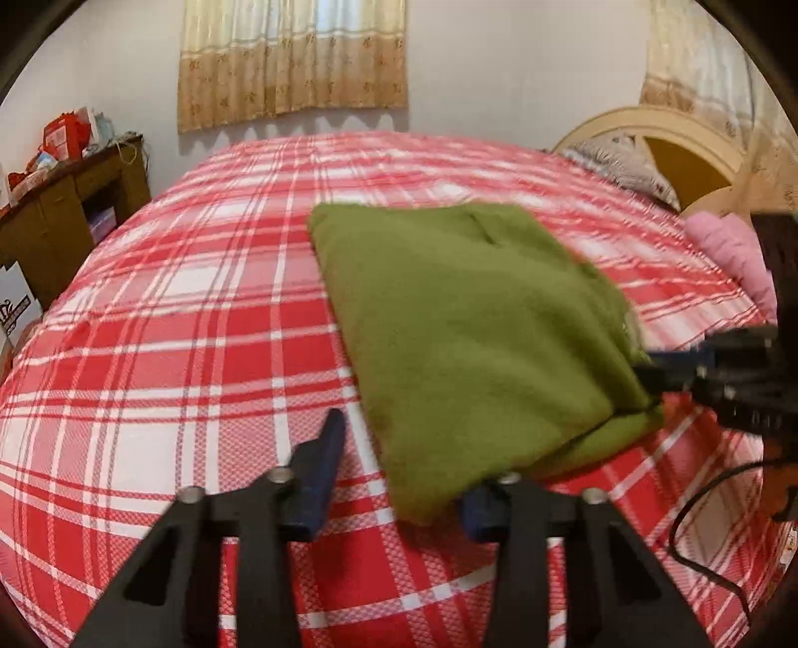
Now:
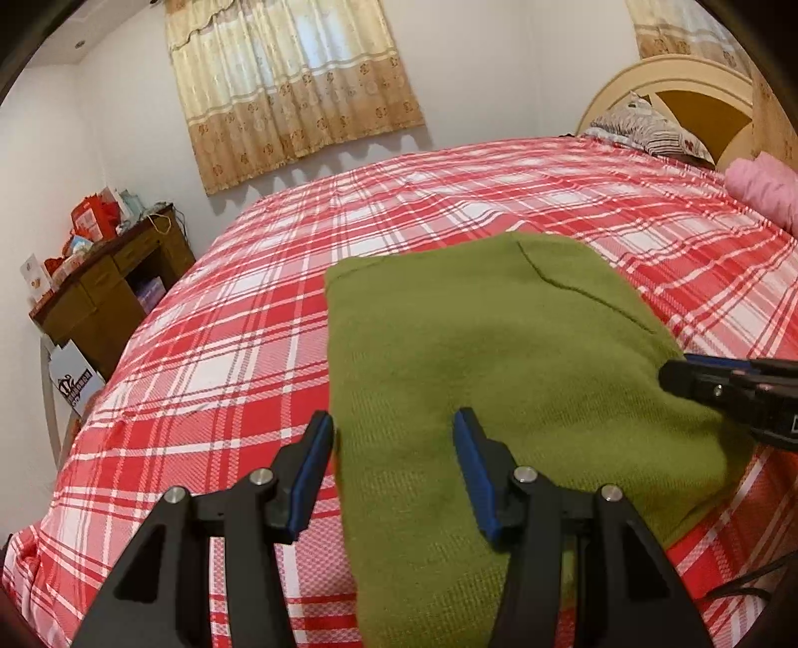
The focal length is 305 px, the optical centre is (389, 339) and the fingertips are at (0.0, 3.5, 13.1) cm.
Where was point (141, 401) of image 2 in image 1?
[110, 303]
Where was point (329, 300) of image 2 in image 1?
[318, 232]
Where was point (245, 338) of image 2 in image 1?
[229, 254]
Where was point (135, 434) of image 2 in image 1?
[102, 333]
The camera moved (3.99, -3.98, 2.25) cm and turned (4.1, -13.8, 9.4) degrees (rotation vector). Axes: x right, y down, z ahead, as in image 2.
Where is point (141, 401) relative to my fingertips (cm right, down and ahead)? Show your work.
In image 1: (110, 303)
Lens distortion: too large to triangulate
Depth ≈ 22.1 cm
Right of the camera ≈ -24.2 cm
Down from the camera ≈ 6.1 cm
From the fingertips = (right, down, depth) - fingertips = (-24.2, 6.1, 22.1) - (0.0, 3.5, 13.1) = (-24.2, 2.6, 9.0) cm
Between the fingers? no
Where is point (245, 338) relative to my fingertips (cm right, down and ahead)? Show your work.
In image 1: (229, 254)
Lens distortion: too large to triangulate
Depth ≈ 26.5 cm
Right of the camera ≈ -13.5 cm
Down from the camera ≈ 0.0 cm
From the fingertips = (right, down, depth) - fingertips = (-13.5, 0.0, 26.5) - (0.0, 3.5, 13.1) = (-13.5, -3.5, 13.4) cm
Between the fingers? no
